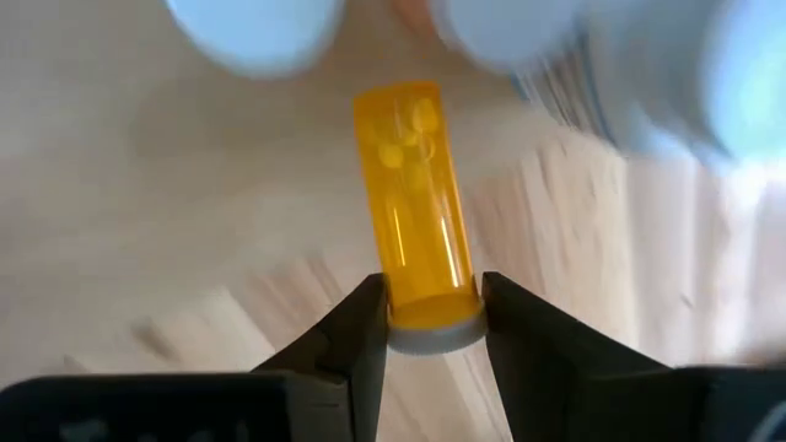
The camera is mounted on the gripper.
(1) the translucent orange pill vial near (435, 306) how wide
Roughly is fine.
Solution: 2 centimeters
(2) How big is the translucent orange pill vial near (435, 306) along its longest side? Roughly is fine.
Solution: 6 centimeters
